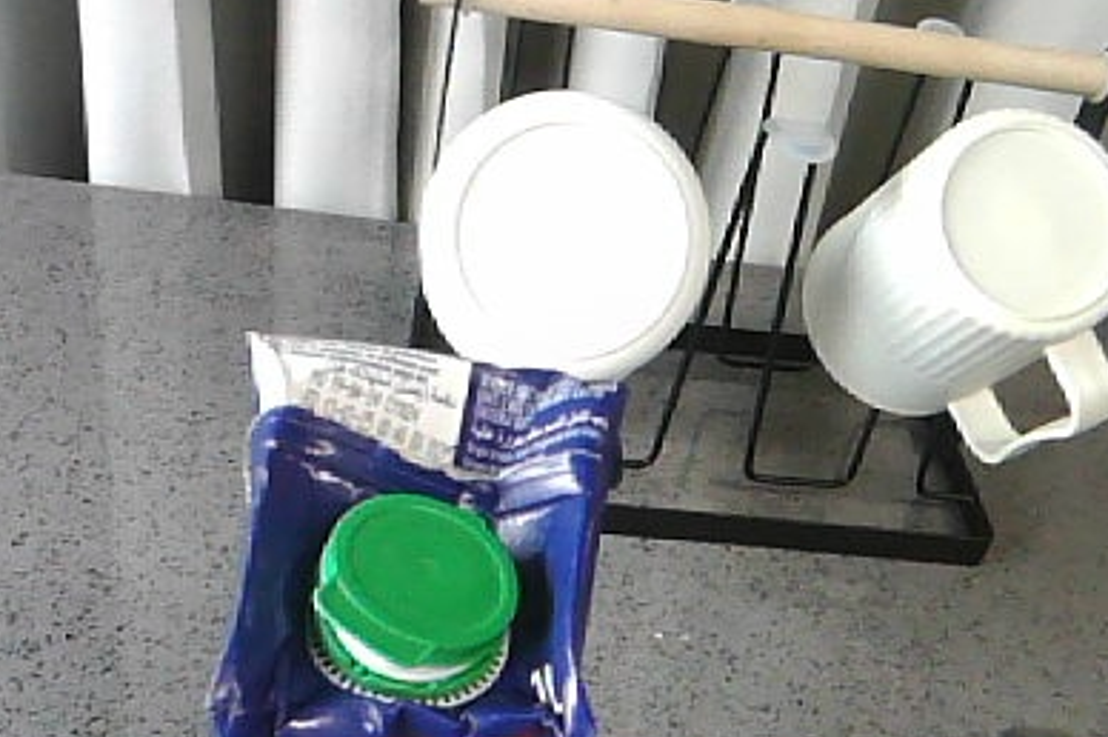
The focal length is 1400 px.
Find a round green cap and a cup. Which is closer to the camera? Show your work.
Round green cap: at (418, 595), depth: about 20.8 cm
Cup: at (980, 267), depth: about 42.8 cm
Compare the depths: 20.8 < 42.8
Closer: round green cap
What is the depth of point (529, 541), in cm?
22.8
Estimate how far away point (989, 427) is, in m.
0.500
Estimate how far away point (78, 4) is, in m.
0.621
